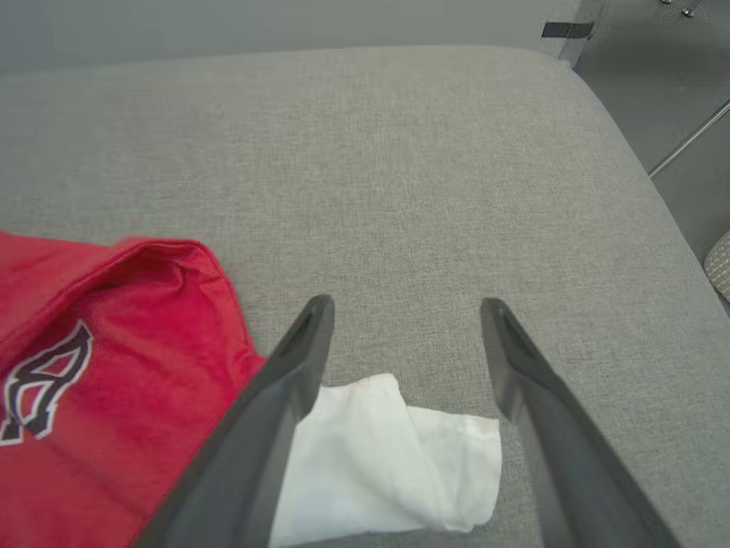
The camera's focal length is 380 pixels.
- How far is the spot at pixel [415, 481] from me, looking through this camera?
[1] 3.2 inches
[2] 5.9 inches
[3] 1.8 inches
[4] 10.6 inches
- [2]
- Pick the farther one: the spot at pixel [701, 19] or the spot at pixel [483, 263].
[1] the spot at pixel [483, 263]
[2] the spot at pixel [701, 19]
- [2]
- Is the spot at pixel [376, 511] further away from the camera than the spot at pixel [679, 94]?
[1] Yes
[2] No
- [2]
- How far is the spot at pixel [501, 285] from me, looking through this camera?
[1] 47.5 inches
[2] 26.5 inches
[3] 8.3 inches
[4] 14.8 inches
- [3]
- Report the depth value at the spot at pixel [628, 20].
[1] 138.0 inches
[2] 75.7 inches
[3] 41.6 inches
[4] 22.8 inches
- [3]
